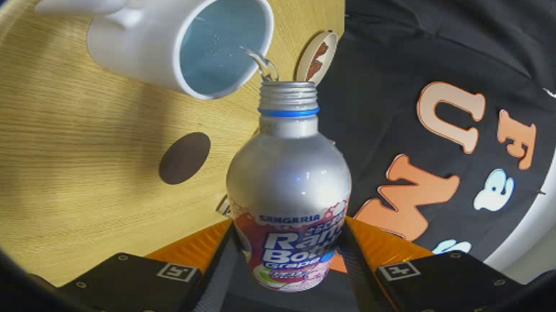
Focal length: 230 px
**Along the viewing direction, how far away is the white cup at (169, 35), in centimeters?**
It's roughly 9.3cm from the lens.

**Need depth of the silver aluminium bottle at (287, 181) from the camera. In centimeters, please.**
Roughly 9.5cm from the viewpoint.

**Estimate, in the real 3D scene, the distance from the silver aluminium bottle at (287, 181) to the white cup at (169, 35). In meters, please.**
Roughly 0.096m.

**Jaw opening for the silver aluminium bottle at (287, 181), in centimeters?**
5.9cm or so.

